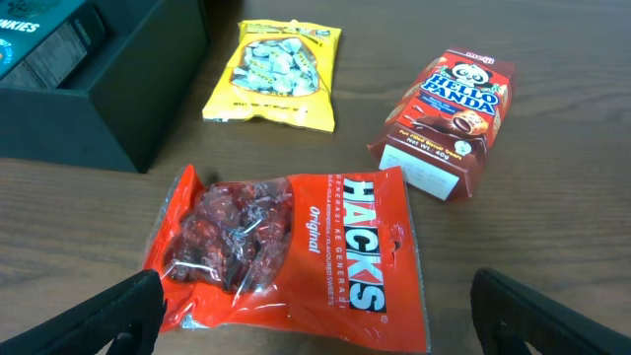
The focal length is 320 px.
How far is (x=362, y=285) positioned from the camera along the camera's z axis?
0.177 m

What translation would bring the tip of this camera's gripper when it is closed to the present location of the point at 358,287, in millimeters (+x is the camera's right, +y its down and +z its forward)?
(25, 26, 81)

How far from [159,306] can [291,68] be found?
23.9cm

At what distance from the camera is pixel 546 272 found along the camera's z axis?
0.210 metres

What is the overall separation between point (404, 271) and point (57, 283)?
21.3 cm

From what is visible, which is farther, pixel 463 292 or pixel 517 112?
pixel 517 112

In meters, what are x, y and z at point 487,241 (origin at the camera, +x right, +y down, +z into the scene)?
(0.122, 0.045, 0.222)

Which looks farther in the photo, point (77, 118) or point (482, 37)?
point (482, 37)

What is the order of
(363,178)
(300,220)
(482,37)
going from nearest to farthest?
(300,220) < (363,178) < (482,37)

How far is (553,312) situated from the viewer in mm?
66

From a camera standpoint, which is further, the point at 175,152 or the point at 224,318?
the point at 175,152

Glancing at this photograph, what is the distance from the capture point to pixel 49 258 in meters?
0.206

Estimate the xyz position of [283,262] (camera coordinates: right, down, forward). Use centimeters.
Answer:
(-1.6, 4.7, 17.3)

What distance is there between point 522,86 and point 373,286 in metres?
0.276

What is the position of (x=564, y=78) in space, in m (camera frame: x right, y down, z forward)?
(0.263, -0.102, 0.331)

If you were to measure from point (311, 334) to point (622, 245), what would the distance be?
0.744 ft

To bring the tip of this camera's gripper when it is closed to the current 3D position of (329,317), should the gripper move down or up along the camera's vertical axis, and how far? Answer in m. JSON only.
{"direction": "down", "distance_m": 0.037}

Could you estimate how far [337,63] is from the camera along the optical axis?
333 mm

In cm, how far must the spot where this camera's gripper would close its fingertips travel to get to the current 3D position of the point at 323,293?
7.8

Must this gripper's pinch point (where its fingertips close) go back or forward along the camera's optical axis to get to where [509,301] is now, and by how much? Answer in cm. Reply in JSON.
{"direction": "back", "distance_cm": 1.9}

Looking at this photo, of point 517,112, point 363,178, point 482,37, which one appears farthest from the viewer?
point 482,37

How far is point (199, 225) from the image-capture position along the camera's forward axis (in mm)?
187

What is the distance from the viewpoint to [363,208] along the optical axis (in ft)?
0.689

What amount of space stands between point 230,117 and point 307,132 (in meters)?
0.066

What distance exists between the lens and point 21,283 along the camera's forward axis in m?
0.197

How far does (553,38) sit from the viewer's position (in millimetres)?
375

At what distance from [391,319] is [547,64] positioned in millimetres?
339
